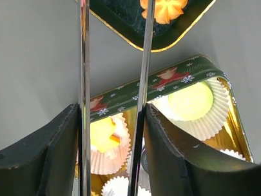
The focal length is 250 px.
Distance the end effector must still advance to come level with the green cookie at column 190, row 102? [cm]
7
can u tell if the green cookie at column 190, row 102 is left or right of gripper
right
